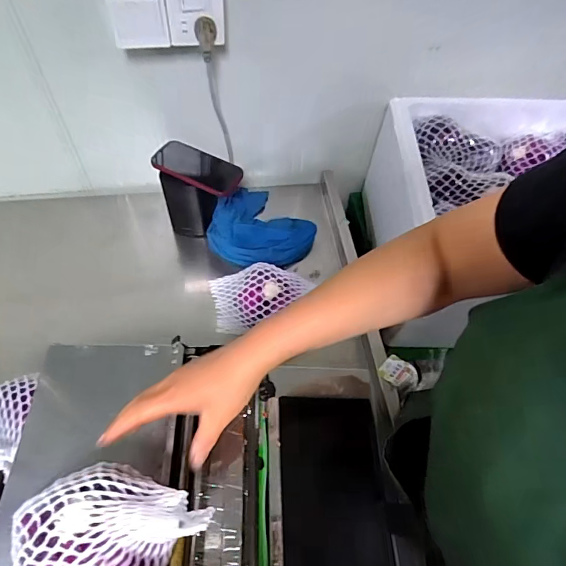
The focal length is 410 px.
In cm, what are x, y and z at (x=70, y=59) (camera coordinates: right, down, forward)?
(-34.8, -36.4, 65.2)

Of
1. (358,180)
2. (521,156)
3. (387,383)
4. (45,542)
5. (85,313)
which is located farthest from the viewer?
(85,313)

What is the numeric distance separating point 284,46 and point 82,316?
872mm

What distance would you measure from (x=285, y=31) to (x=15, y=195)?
0.66m

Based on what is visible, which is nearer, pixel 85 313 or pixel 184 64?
pixel 184 64

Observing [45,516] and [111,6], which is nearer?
[45,516]

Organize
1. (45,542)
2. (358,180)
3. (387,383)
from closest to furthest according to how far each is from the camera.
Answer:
(45,542), (387,383), (358,180)

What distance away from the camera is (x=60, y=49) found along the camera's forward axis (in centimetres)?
63.2

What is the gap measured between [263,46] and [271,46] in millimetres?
14

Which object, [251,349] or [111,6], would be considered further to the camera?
[111,6]

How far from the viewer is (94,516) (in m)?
0.31

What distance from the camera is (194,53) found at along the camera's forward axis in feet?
2.24

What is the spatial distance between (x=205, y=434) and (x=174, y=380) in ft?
0.20

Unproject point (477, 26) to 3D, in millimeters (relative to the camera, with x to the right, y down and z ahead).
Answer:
(346, -459, 768)

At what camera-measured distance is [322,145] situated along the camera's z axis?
92.6 centimetres

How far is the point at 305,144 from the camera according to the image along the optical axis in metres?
0.92

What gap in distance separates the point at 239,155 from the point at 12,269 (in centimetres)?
65.0

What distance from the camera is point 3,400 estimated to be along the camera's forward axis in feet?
1.69

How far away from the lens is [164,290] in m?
1.14

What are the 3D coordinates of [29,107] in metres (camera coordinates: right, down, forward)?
(-0.458, -0.317, 0.713)

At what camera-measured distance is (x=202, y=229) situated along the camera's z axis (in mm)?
831

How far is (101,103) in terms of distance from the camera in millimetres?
744

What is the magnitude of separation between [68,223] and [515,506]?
100.9cm
